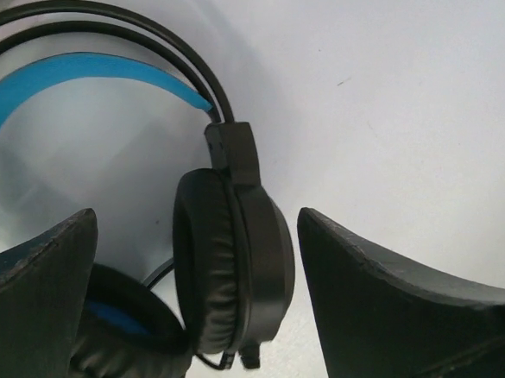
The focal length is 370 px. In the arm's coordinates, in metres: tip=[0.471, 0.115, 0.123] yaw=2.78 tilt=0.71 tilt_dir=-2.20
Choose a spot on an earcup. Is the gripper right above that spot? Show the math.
Earcup: at (205, 248)
Going straight down, the gripper lands at: (164, 166)
Offset right in the picture ≈ 0.007 m
Offset up in the picture ≈ -0.025 m
Picture right, in the arm's axes = (cos(yaw), sin(yaw)) = (cos(2.78), sin(2.78)) = (-0.935, 0.354)
Picture up, in the arm's axes = (-sin(yaw), cos(yaw)) = (-0.354, -0.935)
Move = offset right × picture right + offset up × picture up = 0.007 × (-0.935, 0.354) + (-0.025) × (-0.354, -0.935) = (0.002, 0.026) m
New position = tip + move = (0.471, 0.115) + (0.002, 0.026) = (0.473, 0.141) m
Distance to move = √(0.002² + 0.026²) = 0.026 m
Lined up (within 0.02 m)? 0.026 ≥ 0.02, so no
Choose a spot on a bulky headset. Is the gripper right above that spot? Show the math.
Bulky headset: at (232, 246)
Going straight down, the gripper lands at: (164, 166)
Offset right in the picture ≈ 0.020 m
Offset up in the picture ≈ -0.022 m
Picture right, in the arm's axes = (cos(yaw), sin(yaw)) = (cos(2.78), sin(2.78)) = (-0.935, 0.354)
Picture up, in the arm's axes = (-sin(yaw), cos(yaw)) = (-0.354, -0.935)
Move = offset right × picture right + offset up × picture up = 0.020 × (-0.935, 0.354) + (-0.022) × (-0.354, -0.935) = (-0.011, 0.028) m
New position = tip + move = (0.471, 0.115) + (-0.011, 0.028) = (0.460, 0.143) m
Distance to move = √((-0.011)² + 0.028²) = 0.030 m
Lined up (within 0.02 m)? 0.030 ≥ 0.02, so no
